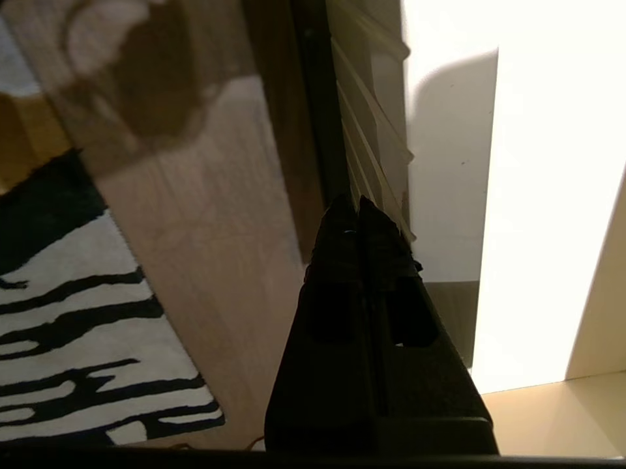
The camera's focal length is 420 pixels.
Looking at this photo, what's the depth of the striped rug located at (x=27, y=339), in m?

0.656 m

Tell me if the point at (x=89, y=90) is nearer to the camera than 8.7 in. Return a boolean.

False

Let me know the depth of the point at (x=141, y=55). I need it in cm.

45.2 cm

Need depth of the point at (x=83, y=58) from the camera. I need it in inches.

17.6 in

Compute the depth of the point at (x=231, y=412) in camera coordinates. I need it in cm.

82.8 cm

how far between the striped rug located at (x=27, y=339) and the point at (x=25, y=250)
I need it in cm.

17.5 cm

